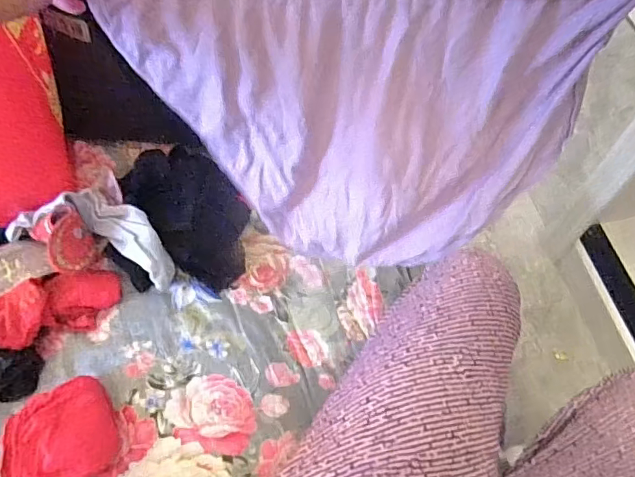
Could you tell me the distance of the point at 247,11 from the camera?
0.992ft

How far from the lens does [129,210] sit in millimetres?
556

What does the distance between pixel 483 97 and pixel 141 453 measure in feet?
1.536

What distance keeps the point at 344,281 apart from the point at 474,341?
0.175m

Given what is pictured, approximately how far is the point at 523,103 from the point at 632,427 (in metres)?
0.363

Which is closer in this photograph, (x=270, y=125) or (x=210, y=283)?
(x=270, y=125)

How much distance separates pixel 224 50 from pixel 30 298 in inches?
13.85

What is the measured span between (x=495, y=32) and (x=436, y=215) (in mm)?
175

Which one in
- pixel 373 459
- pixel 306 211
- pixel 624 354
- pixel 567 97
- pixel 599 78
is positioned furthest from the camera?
pixel 599 78

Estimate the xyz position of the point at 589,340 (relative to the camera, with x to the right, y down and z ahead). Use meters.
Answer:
(0.588, 0.219, 0.954)

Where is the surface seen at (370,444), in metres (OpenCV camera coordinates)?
(0.048, 0.182, 0.406)

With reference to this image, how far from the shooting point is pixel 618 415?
0.483m

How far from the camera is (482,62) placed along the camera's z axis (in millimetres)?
332

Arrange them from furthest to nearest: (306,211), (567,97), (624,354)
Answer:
(624,354) → (306,211) → (567,97)

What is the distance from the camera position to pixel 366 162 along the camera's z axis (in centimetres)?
39.3

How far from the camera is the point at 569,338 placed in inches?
37.94

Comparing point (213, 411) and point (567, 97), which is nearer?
point (567, 97)

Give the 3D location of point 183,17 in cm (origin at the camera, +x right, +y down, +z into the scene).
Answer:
(-8.3, -13.9, 30.8)

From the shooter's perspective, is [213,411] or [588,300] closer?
[213,411]

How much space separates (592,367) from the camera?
0.924 m

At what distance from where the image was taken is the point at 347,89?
35.6 centimetres

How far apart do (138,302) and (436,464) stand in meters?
0.366

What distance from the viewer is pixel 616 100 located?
1.347m
